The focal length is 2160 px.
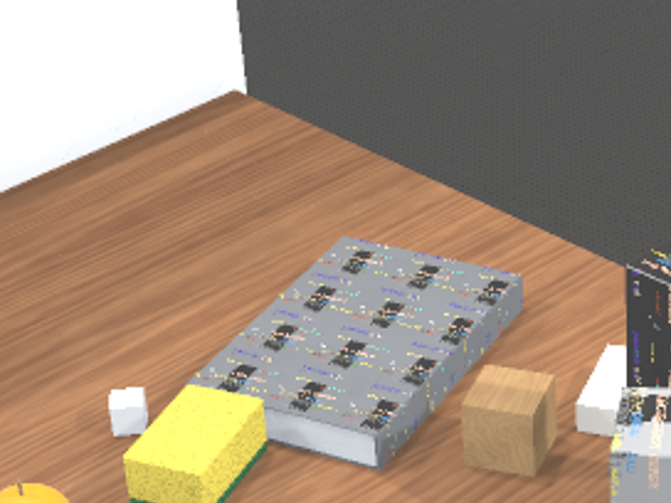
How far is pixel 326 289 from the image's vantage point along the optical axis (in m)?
1.553

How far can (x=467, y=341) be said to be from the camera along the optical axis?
148.8cm

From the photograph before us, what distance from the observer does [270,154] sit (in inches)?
70.96

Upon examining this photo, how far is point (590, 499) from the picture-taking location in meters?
1.360

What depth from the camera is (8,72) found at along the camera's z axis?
1747mm

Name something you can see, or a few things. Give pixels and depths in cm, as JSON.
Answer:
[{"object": "cube", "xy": [509, 420], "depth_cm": 137.1}, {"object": "book", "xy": [366, 348], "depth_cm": 148.1}]

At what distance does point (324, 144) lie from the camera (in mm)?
1810
